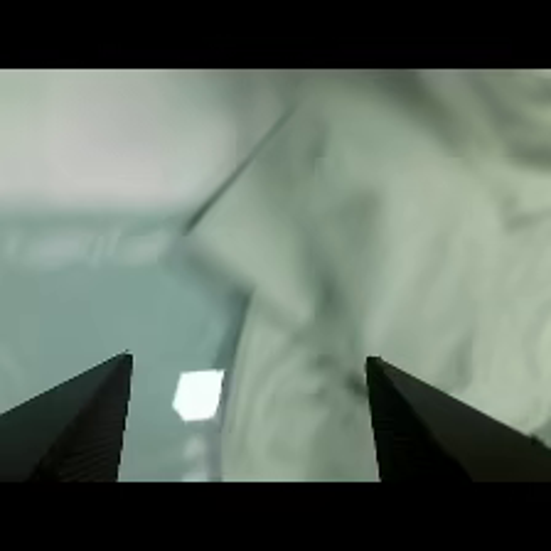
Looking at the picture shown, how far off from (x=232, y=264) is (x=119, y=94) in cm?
8.6

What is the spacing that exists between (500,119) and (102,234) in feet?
0.722

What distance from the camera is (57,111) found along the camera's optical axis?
0.712 feet

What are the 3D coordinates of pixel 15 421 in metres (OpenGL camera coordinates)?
(-0.034, -0.019, -0.084)

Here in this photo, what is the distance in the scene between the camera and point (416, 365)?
13.51 inches

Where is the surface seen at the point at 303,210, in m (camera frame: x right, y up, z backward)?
(0.022, 0.035, -0.276)

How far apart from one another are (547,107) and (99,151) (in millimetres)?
249

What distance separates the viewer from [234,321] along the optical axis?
0.901 feet

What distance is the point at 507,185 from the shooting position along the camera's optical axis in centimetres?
33.3

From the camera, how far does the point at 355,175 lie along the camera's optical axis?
0.284 metres

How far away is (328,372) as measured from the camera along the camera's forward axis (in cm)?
31.1

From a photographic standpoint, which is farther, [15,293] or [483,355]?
[483,355]

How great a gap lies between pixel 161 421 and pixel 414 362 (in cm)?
15.3

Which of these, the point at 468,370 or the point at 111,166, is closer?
the point at 111,166

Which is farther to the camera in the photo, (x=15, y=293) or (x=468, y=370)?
(x=468, y=370)

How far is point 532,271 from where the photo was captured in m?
0.367

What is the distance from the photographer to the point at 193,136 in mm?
243

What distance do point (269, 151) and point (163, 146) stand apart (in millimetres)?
49

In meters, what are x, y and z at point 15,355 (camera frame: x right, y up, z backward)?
(-0.095, -0.028, -0.232)

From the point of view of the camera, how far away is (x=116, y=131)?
22.9 cm

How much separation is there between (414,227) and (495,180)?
59 mm
